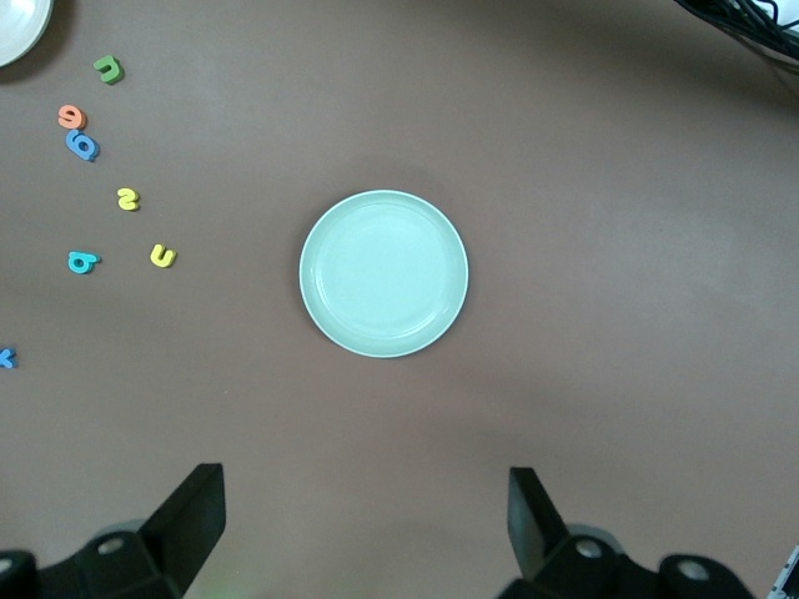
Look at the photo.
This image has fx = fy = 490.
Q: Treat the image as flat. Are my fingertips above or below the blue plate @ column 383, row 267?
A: below
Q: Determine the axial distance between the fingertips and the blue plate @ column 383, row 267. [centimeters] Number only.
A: 43.3
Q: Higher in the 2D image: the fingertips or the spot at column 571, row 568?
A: the fingertips
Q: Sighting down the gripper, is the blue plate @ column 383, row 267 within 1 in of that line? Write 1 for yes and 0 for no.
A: 0
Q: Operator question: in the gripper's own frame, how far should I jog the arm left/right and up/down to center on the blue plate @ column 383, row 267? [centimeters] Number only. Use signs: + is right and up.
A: [-0.8, 5.1]
